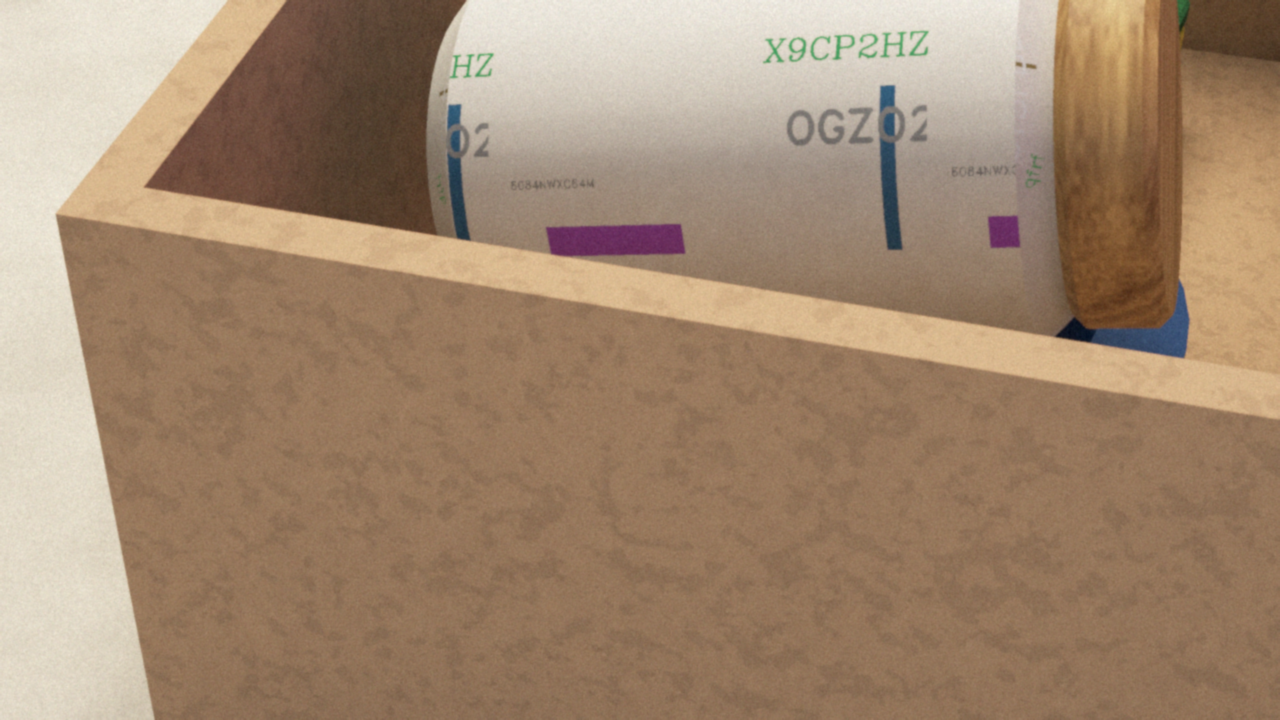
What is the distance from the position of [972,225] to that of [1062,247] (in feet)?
0.048

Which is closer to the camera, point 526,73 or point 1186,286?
point 526,73

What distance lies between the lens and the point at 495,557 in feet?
1.006

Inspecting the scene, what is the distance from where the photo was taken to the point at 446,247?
28.1 cm

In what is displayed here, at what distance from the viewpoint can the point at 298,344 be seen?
290 mm

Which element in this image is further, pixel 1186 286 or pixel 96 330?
pixel 1186 286

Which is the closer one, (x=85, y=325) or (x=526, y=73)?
(x=85, y=325)

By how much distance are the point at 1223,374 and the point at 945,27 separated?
77mm

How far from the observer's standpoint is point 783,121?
1.044 ft

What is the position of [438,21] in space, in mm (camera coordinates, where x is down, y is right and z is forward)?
(-66, -39, 411)

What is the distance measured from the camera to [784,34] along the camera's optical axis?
321 millimetres

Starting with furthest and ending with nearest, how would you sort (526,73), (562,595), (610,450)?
(526,73) → (562,595) → (610,450)

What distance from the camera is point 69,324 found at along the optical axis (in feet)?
1.506

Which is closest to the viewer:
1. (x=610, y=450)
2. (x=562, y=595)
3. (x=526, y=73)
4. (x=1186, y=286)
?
(x=610, y=450)

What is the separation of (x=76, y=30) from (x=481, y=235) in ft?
0.849

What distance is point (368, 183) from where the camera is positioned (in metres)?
0.386

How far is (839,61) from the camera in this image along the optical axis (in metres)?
0.317

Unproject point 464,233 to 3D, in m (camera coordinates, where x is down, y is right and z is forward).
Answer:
(-0.020, -0.028, 0.338)

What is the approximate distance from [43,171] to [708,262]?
235mm

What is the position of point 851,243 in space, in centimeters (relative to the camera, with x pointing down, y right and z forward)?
(-1.8, 3.2, 32.0)

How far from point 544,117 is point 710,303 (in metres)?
0.069

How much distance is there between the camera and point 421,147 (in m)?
0.414

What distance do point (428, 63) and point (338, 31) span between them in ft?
0.175
